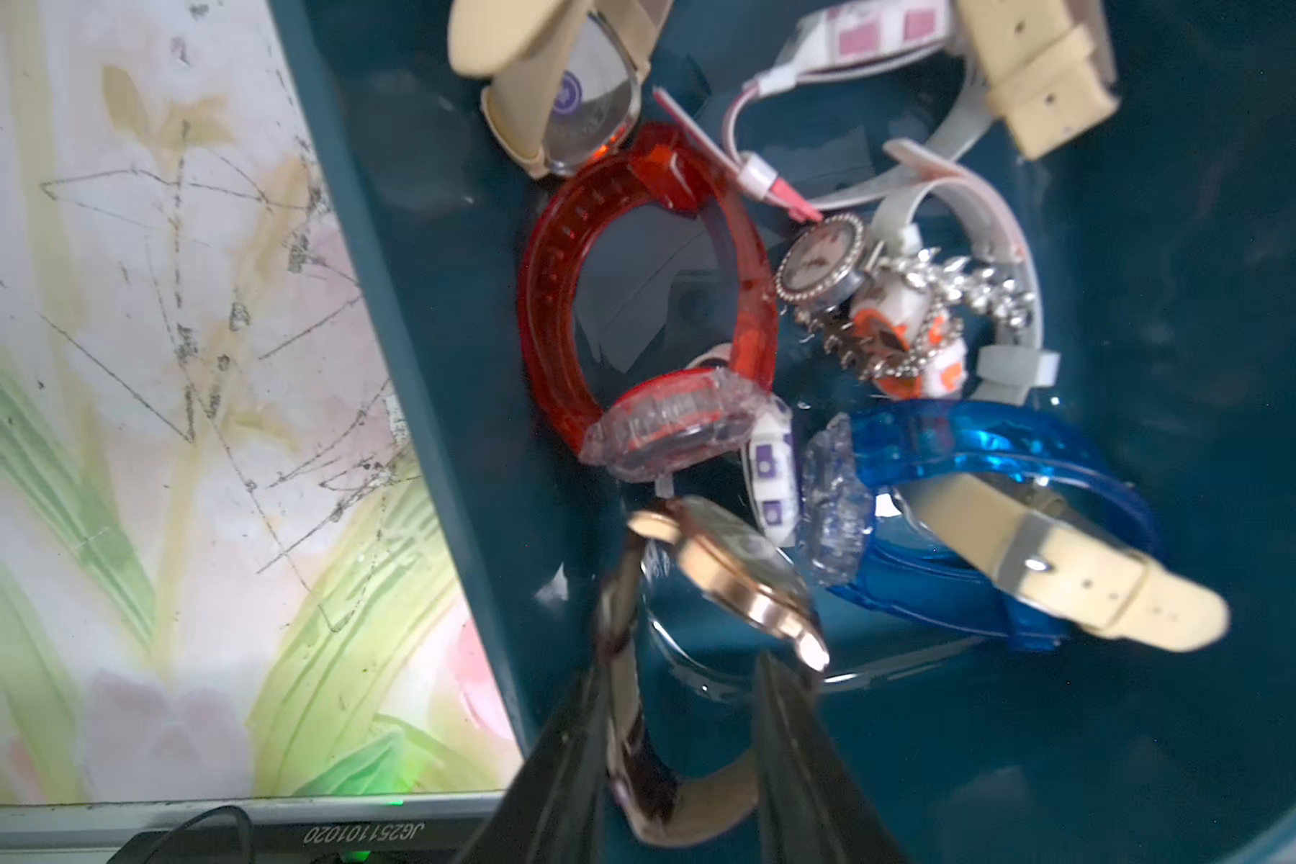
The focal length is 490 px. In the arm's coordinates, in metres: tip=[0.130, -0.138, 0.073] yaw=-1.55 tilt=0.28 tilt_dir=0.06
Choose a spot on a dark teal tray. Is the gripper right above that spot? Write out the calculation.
Dark teal tray: pixel (1198, 225)
Where the gripper would land: (683, 549)
Error right in the image ≈ 0.109 m
Error up in the image ≈ 0.086 m
Image right, in the arm's axes = (cos(yaw), sin(yaw)) = (cos(-1.55), sin(-1.55)) = (0.021, -1.000)
Image up, in the arm's axes = (-sin(yaw), cos(yaw)) = (1.000, 0.021)
Move = error right · image right + error up · image up = 0.109 · (0.021, -1.000) + 0.086 · (1.000, 0.021) = (0.088, -0.107) m
New position = tip + move = (0.130, -0.138) + (0.088, -0.107) = (0.218, -0.245) m
Length of the move = √(0.088² + (-0.107)²) = 0.139 m
Lined up (within 0.02 m)? 0.139 ≥ 0.02, so no
